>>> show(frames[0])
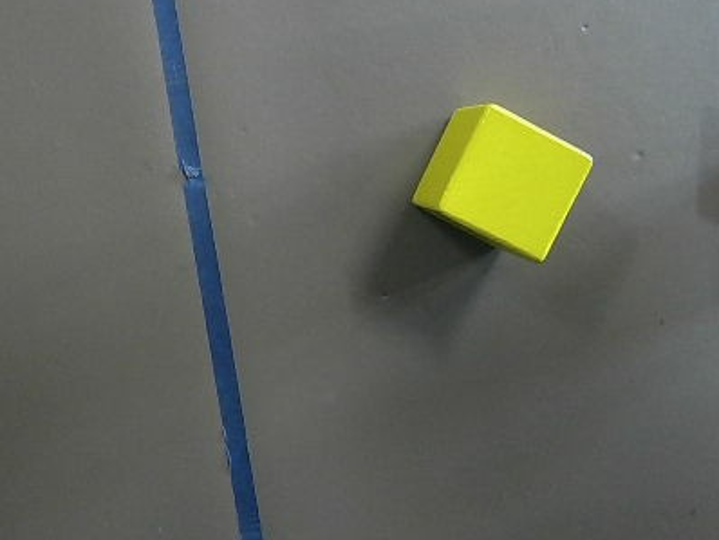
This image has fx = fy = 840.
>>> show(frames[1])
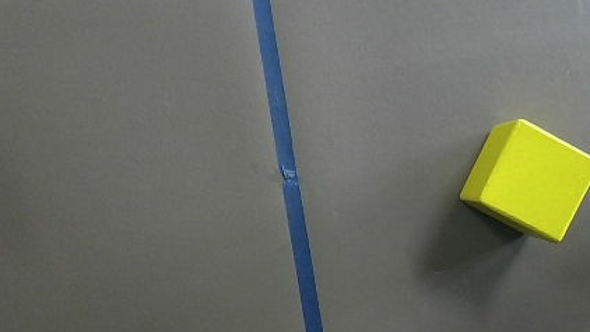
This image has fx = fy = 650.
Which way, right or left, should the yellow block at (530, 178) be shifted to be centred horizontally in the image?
Left

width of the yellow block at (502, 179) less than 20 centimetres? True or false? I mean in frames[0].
True

